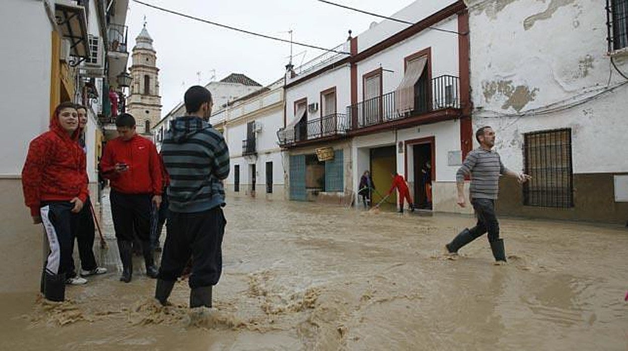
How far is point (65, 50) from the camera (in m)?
4.818
